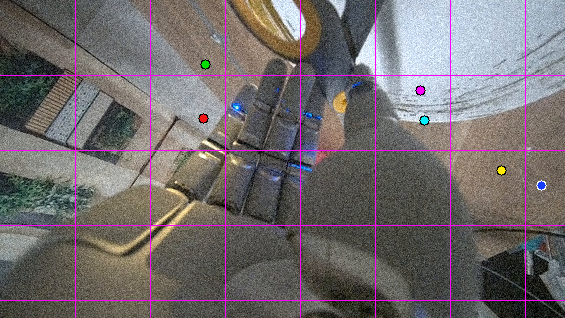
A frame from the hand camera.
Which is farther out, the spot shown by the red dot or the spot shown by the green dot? The spot shown by the red dot sits farther back.
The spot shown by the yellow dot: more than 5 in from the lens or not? Yes
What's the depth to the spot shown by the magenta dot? I'd say 7.7 in.
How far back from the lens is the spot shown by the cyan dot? Looks like 8.0 in.
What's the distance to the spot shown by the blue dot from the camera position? Its depth is about 7.6 in.
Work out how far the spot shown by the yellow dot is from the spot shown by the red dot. About 28.1 in, straight-line.
